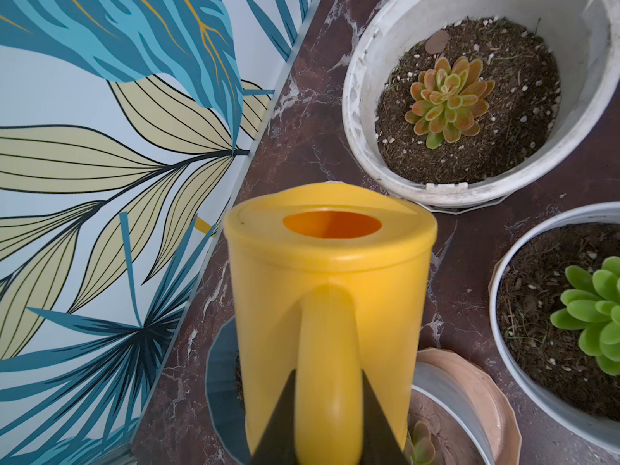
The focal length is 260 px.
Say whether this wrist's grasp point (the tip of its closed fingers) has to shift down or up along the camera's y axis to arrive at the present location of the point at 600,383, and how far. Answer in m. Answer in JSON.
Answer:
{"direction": "down", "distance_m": 0.042}

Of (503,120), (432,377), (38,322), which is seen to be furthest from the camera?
(38,322)

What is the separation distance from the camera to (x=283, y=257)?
83mm

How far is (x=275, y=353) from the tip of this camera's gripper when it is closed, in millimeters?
21

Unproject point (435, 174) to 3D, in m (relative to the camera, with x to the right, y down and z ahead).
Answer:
(0.107, -0.046, 0.215)

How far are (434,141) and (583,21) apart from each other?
102 mm

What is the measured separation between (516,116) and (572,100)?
0.113ft

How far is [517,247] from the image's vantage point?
163mm

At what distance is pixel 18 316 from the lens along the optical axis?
1.163 feet

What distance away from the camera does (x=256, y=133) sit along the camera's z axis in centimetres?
49.1

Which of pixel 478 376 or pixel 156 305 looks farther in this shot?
pixel 156 305

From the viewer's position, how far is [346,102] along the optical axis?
0.21 m

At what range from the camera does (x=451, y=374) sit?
0.879ft

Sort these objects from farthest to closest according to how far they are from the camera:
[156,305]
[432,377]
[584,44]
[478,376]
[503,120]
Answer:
[156,305]
[478,376]
[432,377]
[503,120]
[584,44]

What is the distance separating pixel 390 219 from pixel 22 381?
0.56 metres

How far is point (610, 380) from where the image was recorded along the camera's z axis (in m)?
0.15

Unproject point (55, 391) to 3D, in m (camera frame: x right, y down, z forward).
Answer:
(-0.395, 0.232, 0.432)

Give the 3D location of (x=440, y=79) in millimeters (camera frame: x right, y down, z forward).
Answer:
(103, -113, 199)

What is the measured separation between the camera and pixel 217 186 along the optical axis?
0.48m

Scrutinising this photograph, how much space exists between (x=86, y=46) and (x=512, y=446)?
0.58 meters

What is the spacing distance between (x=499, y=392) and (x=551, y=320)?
0.432 feet

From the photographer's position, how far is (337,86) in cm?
38.6

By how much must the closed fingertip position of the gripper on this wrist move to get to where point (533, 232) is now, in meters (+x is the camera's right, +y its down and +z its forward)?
(0.139, -0.050, 0.064)

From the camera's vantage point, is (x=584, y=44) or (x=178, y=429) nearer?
(x=584, y=44)

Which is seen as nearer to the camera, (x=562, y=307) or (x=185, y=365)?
(x=562, y=307)

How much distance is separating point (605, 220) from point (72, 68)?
49.5 centimetres

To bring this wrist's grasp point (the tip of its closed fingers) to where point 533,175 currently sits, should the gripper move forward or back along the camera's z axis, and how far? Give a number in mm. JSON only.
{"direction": "forward", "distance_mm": 49}
